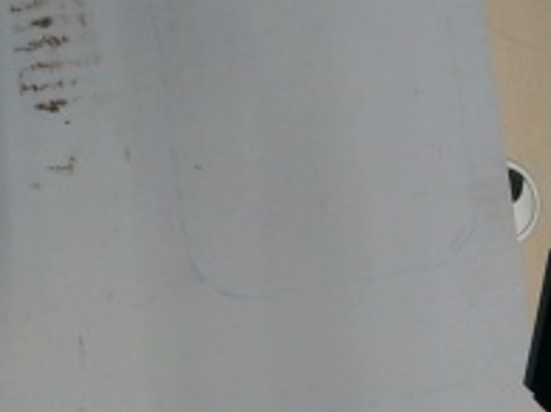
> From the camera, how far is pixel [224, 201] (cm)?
around 34.1 centimeters
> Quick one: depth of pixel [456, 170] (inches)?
around 15.3 inches
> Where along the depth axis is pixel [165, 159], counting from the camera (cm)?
around 33.2 centimeters
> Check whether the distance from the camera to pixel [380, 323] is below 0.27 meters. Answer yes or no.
no
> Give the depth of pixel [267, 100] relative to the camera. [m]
around 0.354 meters
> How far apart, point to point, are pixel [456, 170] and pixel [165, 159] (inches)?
around 6.9 inches
